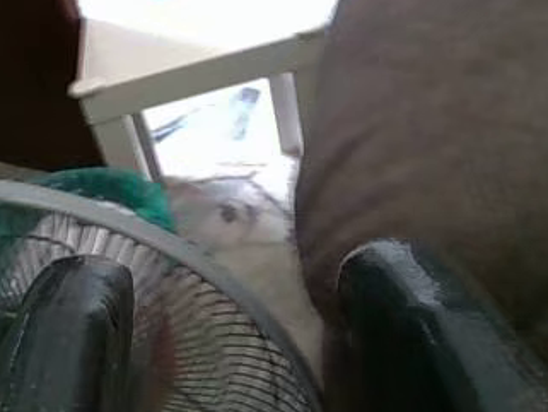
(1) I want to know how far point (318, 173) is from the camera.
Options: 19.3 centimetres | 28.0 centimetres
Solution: 28.0 centimetres
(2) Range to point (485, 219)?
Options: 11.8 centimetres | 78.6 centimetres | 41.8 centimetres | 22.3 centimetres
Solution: 22.3 centimetres
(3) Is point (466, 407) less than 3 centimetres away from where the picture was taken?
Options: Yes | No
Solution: No
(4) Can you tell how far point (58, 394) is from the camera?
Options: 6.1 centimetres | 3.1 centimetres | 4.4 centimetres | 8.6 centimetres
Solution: 6.1 centimetres
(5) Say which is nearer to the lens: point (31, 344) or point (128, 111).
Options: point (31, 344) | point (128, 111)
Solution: point (31, 344)
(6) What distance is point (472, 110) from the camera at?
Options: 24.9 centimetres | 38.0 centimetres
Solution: 24.9 centimetres
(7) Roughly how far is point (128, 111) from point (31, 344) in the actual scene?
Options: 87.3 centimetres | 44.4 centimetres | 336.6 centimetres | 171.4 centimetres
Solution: 87.3 centimetres
